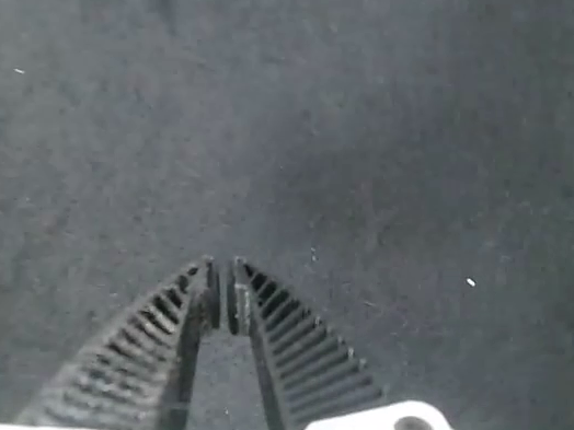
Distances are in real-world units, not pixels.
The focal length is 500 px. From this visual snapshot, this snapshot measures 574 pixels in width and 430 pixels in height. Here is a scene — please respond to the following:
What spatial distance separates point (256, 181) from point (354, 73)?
0.146 ft

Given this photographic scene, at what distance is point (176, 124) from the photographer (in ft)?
0.499

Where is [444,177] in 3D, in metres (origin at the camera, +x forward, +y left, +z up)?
(0.157, -0.048, 0.012)

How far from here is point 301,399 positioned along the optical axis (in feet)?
0.282

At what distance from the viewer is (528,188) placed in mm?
158

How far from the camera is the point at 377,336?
15.9 centimetres

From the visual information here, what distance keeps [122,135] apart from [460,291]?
11.6 cm

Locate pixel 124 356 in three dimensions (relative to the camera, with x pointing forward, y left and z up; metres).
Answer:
(0.091, 0.030, -0.026)

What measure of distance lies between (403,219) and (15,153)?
122 millimetres

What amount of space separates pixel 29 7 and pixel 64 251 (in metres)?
0.076

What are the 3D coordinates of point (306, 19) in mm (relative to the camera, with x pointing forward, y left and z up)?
(152, -6, 60)

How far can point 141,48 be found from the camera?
150mm

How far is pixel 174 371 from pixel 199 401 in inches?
2.90

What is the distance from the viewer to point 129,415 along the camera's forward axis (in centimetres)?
8.0

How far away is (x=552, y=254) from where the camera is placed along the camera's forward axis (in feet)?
0.524

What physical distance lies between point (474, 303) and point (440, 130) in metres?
0.055

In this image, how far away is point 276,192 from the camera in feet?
0.508

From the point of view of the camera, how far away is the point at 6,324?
0.154m
